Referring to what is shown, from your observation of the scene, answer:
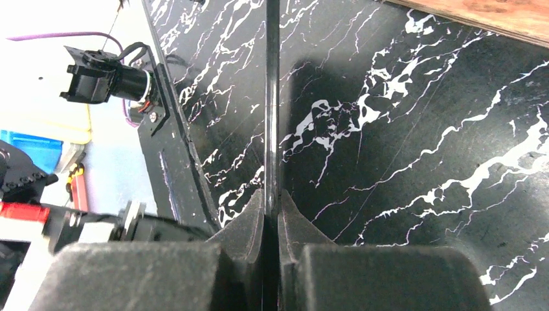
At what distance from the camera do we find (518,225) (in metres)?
0.185

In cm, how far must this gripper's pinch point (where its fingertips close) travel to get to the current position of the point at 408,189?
14.4

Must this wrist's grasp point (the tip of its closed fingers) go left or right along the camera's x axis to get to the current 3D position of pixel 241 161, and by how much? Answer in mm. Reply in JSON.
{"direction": "left", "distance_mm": 36}

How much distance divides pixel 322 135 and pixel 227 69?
19.0 cm

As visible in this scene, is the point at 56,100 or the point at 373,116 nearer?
the point at 373,116

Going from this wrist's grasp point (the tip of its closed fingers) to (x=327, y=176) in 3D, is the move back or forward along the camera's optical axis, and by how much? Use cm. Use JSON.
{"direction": "forward", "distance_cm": 13.2}

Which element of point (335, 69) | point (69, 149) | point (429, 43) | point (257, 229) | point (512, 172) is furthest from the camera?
point (69, 149)

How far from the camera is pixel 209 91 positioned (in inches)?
16.75

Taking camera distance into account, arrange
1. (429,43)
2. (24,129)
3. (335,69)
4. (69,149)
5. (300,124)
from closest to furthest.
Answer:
1. (429,43)
2. (335,69)
3. (300,124)
4. (24,129)
5. (69,149)

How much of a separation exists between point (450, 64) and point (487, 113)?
4.7 cm

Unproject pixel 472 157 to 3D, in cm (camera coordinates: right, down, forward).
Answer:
(14.5, 0.0, 20.4)

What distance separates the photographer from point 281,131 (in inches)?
12.83

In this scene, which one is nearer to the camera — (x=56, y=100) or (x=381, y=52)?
(x=381, y=52)

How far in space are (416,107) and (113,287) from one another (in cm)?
24.9

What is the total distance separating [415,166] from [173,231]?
0.197 meters

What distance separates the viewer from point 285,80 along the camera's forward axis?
1.076 ft

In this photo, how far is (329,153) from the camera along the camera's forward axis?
282 mm

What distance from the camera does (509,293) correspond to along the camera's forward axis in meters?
0.185

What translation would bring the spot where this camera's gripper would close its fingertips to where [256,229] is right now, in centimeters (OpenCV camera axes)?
(0.2, 0.5, -6.0)

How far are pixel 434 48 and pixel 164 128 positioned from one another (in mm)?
435

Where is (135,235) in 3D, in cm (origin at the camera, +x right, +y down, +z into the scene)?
(-9.4, 5.2, 18.7)

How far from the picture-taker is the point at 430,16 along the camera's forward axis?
229 millimetres

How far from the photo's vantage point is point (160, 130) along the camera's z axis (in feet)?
1.695

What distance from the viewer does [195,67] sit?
456mm

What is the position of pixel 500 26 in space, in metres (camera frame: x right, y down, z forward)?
(0.155, -0.090, 0.191)

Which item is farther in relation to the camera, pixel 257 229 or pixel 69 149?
pixel 69 149

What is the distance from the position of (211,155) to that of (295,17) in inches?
8.48
